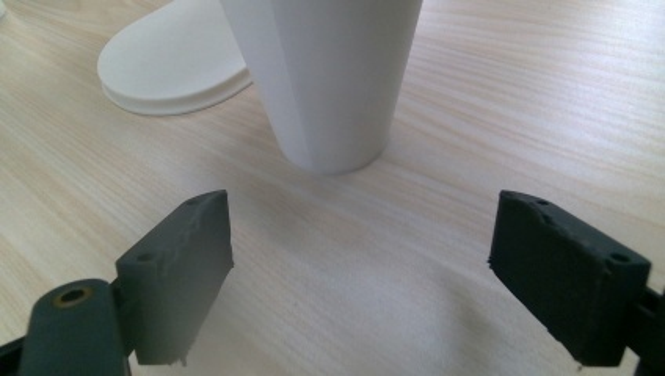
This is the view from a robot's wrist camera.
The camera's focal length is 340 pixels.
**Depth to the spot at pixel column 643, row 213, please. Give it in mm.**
133 millimeters

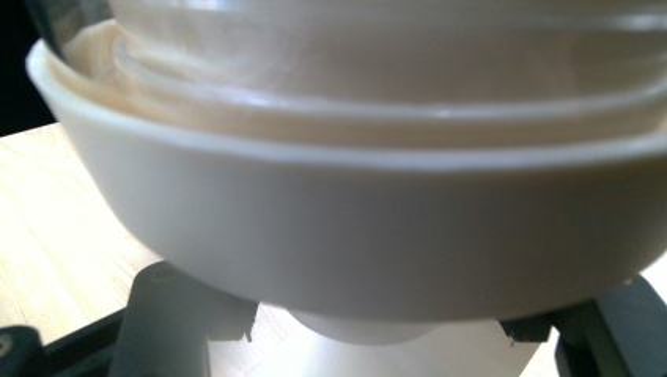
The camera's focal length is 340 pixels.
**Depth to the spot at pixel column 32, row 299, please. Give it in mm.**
229 millimeters

